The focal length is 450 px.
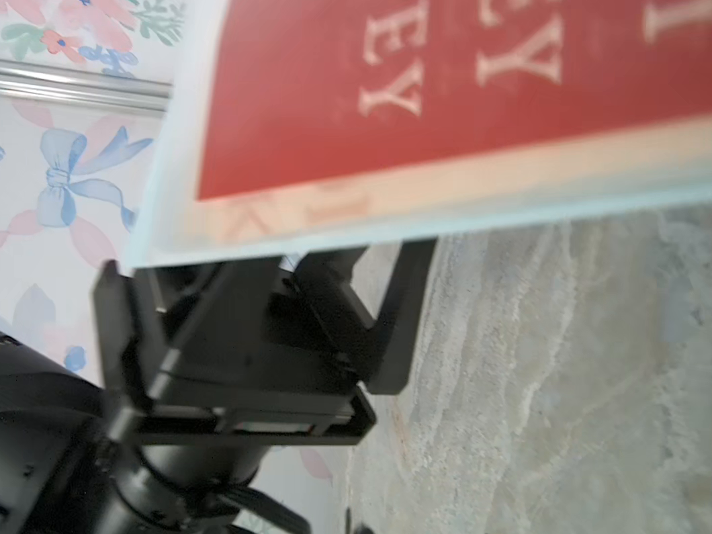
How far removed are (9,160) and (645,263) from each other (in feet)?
2.39

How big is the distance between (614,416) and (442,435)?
134mm

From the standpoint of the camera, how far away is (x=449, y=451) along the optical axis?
0.29 meters

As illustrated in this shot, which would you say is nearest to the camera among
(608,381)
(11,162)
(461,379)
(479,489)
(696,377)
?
(696,377)

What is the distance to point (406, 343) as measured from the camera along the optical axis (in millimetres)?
161

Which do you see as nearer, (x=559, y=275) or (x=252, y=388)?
(x=252, y=388)

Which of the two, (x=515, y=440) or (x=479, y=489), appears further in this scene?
(x=479, y=489)

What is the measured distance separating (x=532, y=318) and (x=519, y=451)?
0.06 metres

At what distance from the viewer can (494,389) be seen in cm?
25.1

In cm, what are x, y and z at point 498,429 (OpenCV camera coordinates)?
(7.2, 8.0, 24.4)

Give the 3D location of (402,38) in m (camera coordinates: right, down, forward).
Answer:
(0.007, -0.035, 0.078)

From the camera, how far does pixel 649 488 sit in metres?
0.16

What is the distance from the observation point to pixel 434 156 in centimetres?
6.9

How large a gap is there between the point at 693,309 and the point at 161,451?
0.18 m

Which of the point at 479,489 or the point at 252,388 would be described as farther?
the point at 479,489

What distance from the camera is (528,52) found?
6.6 centimetres

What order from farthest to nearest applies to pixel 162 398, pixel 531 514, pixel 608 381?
pixel 531 514 > pixel 608 381 > pixel 162 398

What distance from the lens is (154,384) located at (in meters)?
0.11

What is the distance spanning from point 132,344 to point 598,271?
0.18 metres

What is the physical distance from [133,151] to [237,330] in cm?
62.5

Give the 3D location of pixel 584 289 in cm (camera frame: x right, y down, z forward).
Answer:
(9.3, 0.9, 20.2)

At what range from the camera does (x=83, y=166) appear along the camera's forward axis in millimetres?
609

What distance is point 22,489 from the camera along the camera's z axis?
0.15 metres
